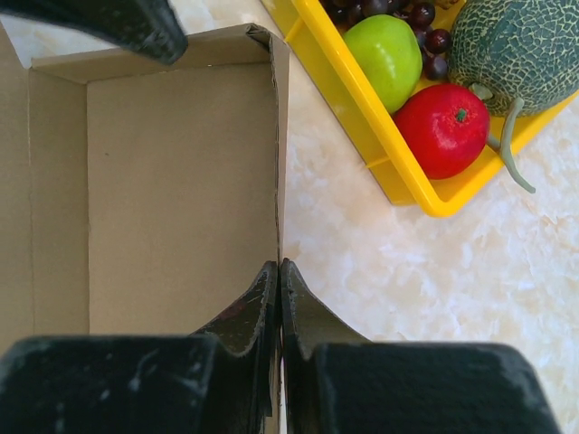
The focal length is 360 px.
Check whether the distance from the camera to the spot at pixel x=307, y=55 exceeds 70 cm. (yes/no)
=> No
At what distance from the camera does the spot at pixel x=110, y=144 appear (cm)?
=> 19.4
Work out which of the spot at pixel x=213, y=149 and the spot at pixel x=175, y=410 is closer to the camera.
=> spot at pixel x=175, y=410
